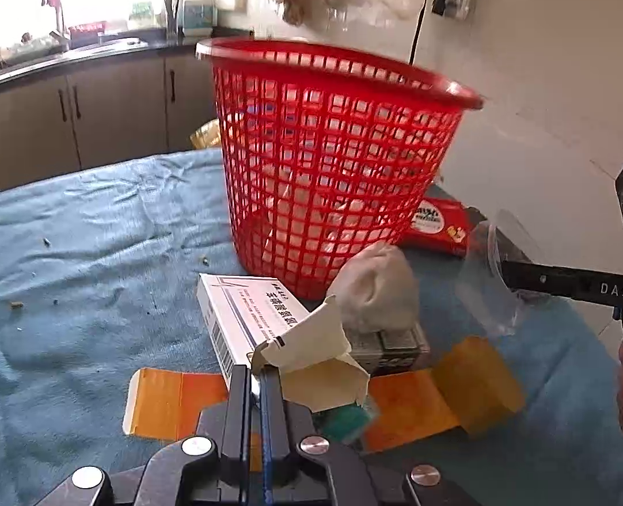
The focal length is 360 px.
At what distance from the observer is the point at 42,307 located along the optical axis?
22.3cm

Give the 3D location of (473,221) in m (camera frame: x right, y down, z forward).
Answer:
(0.216, -0.045, 0.436)

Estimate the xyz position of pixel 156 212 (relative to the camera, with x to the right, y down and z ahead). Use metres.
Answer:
(-0.162, -0.045, 0.349)

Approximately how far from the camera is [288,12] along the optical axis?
2.741 ft

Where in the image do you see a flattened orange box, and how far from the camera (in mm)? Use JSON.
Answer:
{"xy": [443, 395], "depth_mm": 208}

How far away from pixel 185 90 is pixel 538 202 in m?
1.210

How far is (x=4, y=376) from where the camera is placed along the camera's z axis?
0.167 m

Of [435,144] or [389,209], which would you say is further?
[389,209]

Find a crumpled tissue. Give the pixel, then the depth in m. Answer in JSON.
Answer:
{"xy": [379, 292], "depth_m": 0.196}

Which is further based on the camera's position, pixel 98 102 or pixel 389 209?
pixel 98 102

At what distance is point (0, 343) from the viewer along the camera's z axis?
0.185 m

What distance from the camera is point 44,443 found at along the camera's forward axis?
144 mm

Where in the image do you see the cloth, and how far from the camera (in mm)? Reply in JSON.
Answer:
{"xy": [28, 303], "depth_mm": 221}

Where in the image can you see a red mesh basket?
(327, 159)

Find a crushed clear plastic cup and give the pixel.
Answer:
(488, 280)

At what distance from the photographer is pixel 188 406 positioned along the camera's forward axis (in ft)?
0.561

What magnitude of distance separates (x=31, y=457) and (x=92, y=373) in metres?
0.074

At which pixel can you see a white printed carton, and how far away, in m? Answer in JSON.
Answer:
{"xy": [253, 315], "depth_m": 0.160}

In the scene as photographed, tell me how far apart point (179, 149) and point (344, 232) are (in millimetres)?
1280

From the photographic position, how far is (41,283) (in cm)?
24.1

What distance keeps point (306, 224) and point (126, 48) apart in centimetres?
124.1

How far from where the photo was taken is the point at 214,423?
8.3 cm

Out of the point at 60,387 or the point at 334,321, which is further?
the point at 60,387
